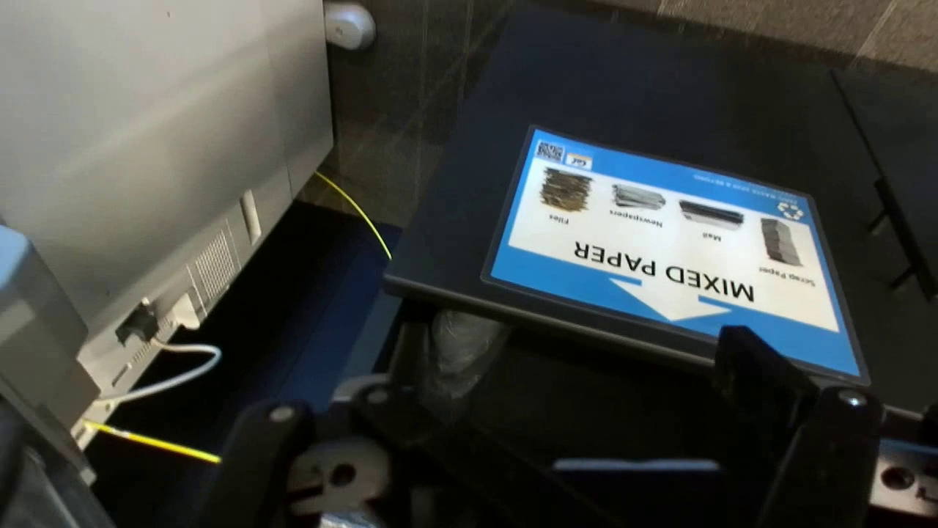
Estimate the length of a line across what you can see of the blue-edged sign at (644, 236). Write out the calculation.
Physical size ≈ 28.7 cm
Opposite edges: (512, 201), (837, 288)
Size in pixels = √((837 - 512)² + (288 - 201)²) = 336 px
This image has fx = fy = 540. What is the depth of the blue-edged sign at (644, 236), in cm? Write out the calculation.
Depth = focal length × physical size / size in pixels = 540 × 28.7 / 336 = 46.1 cm
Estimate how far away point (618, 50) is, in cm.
73.1
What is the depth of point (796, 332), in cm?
41.9
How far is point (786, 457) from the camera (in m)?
0.089
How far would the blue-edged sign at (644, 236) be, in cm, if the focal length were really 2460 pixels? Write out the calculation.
Depth = focal length × physical size / size in pixels = 2460 × 28.7 / 336 = 210.1 cm
